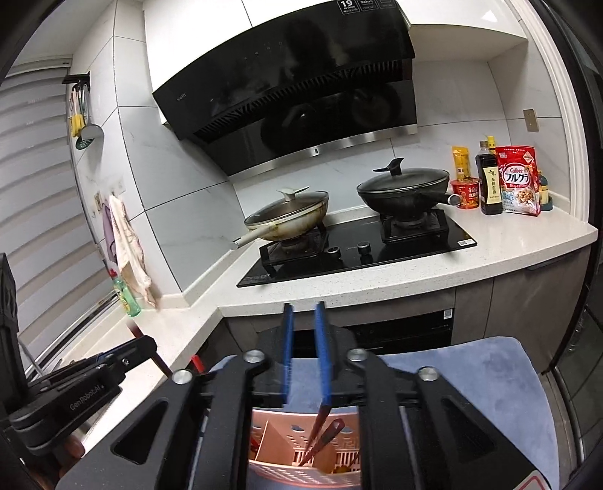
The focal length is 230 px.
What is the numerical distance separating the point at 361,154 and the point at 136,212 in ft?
2.994

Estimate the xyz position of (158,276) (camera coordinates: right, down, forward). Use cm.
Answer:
(-51.1, 8.3, 71.1)

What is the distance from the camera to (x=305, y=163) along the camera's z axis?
3.318 ft

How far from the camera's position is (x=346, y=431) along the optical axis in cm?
21.0

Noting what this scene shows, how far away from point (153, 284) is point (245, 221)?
431 mm

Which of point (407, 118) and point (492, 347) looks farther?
point (407, 118)

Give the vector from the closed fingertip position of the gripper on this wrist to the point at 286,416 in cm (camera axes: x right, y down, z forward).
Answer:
(-1.9, 14.3, 8.3)

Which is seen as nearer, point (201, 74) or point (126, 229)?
point (201, 74)

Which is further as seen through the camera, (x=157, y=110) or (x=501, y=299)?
(x=157, y=110)

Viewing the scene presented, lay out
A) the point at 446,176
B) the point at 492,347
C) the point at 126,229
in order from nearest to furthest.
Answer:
the point at 492,347
the point at 446,176
the point at 126,229

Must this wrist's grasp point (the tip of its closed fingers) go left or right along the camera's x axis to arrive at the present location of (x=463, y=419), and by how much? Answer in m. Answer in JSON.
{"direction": "right", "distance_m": 0.046}

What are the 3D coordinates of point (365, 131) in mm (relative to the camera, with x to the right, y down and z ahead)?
(249, -490, 829)

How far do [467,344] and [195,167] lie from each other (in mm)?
1076

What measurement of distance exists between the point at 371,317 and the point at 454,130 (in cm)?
89.3

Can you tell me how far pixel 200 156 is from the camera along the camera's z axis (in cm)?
90.3

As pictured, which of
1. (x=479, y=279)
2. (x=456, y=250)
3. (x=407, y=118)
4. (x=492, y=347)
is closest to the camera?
(x=492, y=347)

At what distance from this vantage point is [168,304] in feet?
2.439

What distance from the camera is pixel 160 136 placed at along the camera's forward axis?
2.230ft

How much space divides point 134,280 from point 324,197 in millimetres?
756

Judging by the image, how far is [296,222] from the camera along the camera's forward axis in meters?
0.729

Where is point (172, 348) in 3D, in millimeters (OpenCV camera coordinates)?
(-350, 255, 518)

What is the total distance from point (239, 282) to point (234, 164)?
55.5cm

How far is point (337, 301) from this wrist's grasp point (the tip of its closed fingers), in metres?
0.450

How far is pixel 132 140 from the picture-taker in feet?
1.821

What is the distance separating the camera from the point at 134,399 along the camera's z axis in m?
0.348

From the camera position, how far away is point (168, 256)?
68.6 cm

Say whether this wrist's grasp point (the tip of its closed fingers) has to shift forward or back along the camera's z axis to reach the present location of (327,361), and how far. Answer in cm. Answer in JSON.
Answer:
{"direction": "back", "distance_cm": 5.1}
